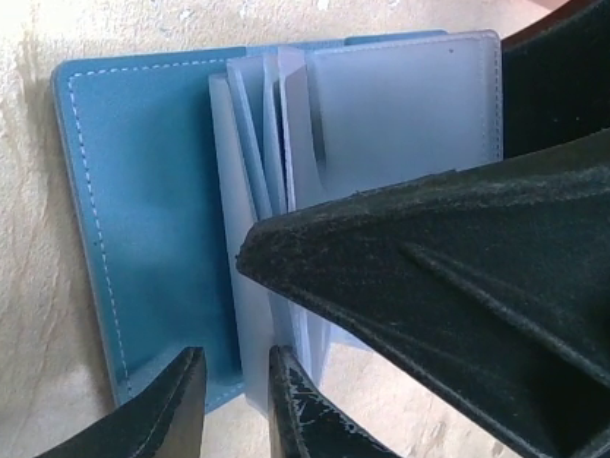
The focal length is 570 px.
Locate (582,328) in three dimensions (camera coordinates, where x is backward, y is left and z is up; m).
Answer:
(-0.111, -0.053, -0.019)

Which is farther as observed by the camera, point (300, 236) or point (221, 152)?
point (221, 152)

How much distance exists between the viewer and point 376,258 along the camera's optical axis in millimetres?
117

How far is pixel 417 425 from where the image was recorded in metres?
0.27

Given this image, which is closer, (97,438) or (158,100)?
(97,438)

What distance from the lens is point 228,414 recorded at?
0.19 metres

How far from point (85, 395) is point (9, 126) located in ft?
0.24

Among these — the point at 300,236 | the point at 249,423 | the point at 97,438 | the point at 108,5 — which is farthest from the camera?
the point at 249,423

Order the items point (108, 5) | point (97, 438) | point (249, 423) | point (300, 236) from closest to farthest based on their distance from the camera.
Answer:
1. point (97, 438)
2. point (300, 236)
3. point (108, 5)
4. point (249, 423)

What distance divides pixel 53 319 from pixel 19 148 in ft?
0.14

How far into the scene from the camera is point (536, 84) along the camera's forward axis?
0.16 meters

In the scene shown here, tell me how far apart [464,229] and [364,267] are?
0.02 metres

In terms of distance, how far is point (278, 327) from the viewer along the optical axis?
150mm

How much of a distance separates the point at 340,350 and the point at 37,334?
0.388 feet

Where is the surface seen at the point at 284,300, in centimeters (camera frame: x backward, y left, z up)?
(-14.4, 0.5, -1.8)

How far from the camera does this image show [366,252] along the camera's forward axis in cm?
11.7

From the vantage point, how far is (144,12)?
0.15 meters

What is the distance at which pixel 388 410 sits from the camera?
251 millimetres

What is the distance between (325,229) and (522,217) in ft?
0.12

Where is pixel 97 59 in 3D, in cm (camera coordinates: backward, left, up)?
(-13.2, 4.8, 3.9)

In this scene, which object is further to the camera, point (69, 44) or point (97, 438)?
point (69, 44)

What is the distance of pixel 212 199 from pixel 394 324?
64mm

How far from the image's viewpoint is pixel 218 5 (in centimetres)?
16.2
